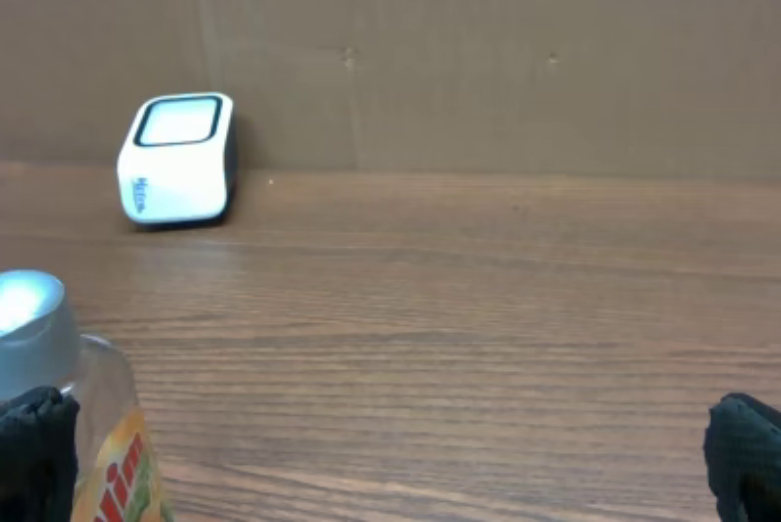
> Relative to the hand, does the bottle near (x=16, y=347) fall on the left or right?
A: right B: left
B
> Measured only along the gripper's pointing direction, how far away from the fingertips is the bottle near (x=16, y=347)?
A: 3.6 inches B: 5.0 inches C: 2.5 inches
C
